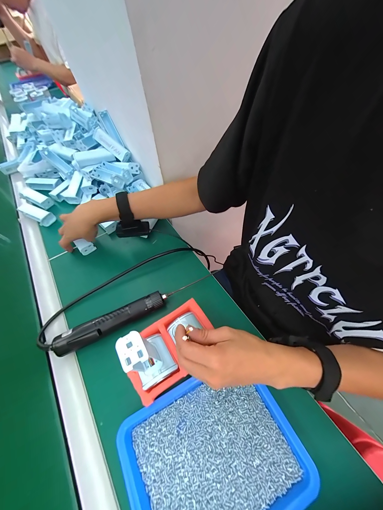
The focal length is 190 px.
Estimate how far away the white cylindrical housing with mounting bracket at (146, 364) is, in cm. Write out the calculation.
Edge pixels: (130, 331), (159, 382)
Physical size ≈ 7.6 cm
Size in pixels = √((159 - 130)² + (382 - 331)²) = 59 px
Depth = focal length · physical size / size in pixels = 190 · 7.6 / 59 = 24.5 cm
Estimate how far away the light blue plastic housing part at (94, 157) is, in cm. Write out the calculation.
Edge pixels: (72, 164), (112, 154)
Physical size ≈ 11.4 cm
Size in pixels = √((112 - 72)² + (164 - 154)²) = 41 px
Depth = focal length · physical size / size in pixels = 190 · 11.4 / 41 = 52.8 cm
